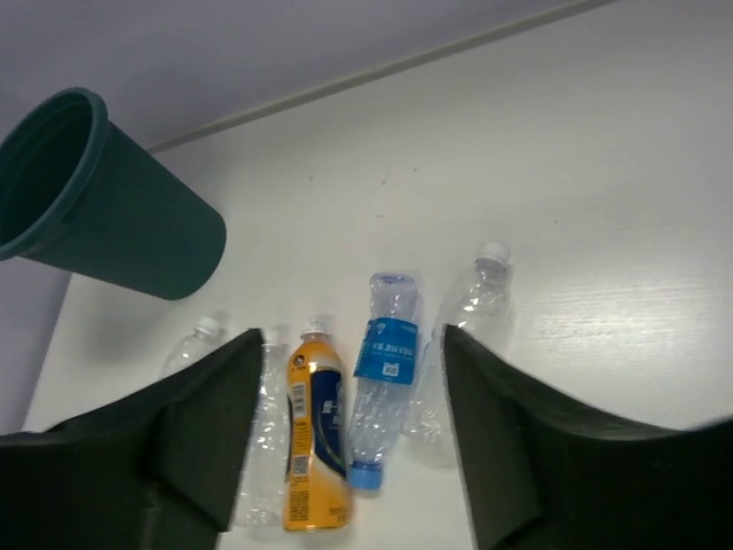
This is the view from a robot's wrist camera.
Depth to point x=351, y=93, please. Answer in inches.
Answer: about 27.5in
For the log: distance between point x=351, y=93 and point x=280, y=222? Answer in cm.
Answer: about 23.3cm
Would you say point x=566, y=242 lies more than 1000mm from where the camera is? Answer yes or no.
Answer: no
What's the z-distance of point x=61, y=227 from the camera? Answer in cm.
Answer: about 48.1cm
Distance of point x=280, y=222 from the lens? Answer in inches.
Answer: about 25.9in
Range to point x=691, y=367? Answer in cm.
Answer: about 38.2cm
